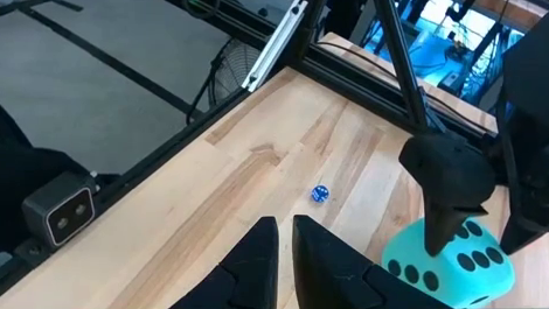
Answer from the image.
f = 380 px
Quick one: depth of the point at x=383, y=104? No need to be exact.
59 cm
Find the depth of the point at x=164, y=97. No need to be exact.
180 cm
Estimate depth: the point at x=167, y=238. No need to be exact.
35 cm
